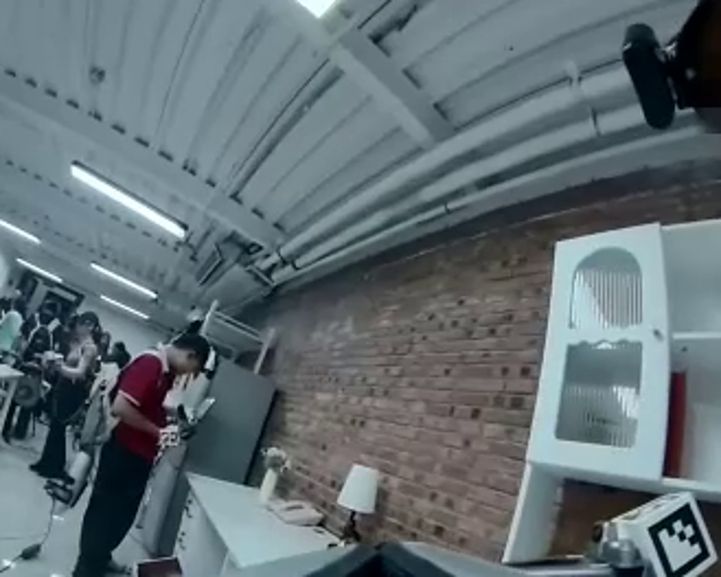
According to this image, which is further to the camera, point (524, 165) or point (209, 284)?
point (209, 284)

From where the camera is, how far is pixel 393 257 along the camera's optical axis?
2263mm

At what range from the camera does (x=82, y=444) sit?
4.080 ft

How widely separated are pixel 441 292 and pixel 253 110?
1696 mm

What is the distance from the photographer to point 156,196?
326.9 cm

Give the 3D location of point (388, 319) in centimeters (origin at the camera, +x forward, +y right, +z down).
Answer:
(192.0, 16.4, 17.3)

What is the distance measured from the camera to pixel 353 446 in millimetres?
1553

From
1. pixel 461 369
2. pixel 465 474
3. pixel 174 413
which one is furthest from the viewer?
pixel 174 413

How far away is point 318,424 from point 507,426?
1.217m

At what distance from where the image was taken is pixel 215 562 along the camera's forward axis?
1055 mm

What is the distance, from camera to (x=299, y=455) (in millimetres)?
1875

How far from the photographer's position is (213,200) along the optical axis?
2968 millimetres

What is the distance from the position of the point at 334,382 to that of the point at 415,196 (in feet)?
3.907

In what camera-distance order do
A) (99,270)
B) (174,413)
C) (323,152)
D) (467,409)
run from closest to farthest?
(467,409), (174,413), (323,152), (99,270)

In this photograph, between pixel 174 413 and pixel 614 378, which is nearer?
pixel 614 378

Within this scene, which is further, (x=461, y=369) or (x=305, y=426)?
(x=305, y=426)

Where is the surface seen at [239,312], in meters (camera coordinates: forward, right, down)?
(4.744, -1.751, 0.302)

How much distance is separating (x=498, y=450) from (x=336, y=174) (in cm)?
211.4

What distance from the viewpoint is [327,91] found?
1898 mm

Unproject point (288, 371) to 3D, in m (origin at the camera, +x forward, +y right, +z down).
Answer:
(2.561, -0.585, 0.646)

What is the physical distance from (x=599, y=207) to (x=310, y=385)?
1.955 meters

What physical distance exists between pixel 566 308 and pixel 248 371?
7.010 ft

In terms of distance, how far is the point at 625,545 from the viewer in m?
0.161
